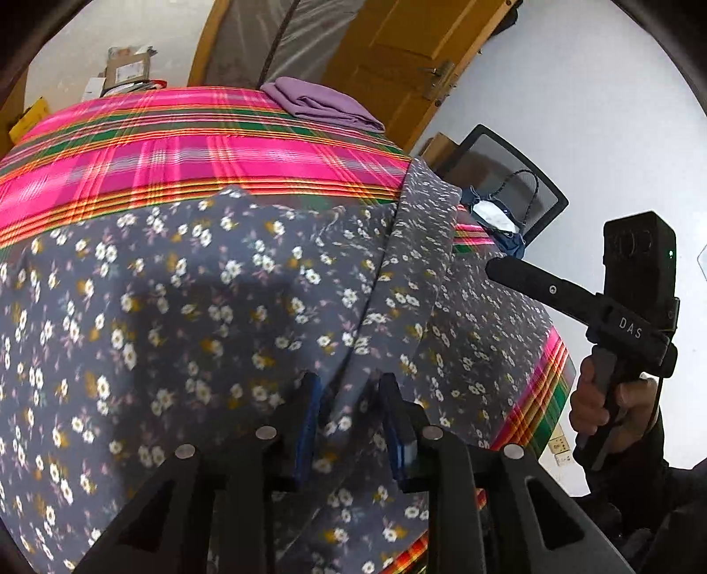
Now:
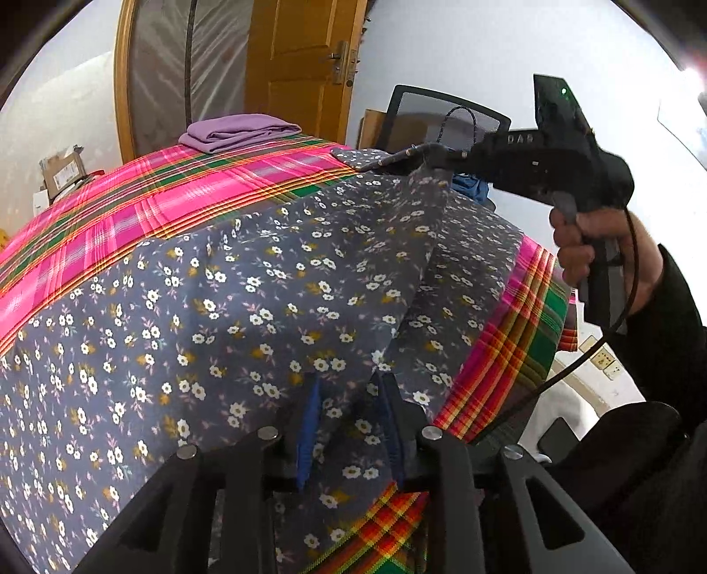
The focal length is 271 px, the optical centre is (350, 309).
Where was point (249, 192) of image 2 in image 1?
[336, 181]
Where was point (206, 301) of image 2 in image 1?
[295, 300]
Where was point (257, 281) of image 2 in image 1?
[354, 296]
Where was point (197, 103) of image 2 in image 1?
[280, 56]
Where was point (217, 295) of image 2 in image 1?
[309, 297]
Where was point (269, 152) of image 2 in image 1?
[354, 143]
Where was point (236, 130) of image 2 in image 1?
[327, 104]
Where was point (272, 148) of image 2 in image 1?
[356, 138]
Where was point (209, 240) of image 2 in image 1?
[314, 230]
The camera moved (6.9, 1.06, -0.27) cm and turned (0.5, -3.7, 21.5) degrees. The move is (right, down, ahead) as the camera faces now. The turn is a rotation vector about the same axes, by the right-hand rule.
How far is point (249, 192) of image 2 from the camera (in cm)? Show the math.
In image 1: (336, 181)
Lens distortion: too large to triangulate
Estimated depth ≈ 27.5 cm
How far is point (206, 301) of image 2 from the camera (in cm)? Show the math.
In image 1: (295, 300)
Lens distortion: too large to triangulate
Estimated depth ≈ 14.9 cm
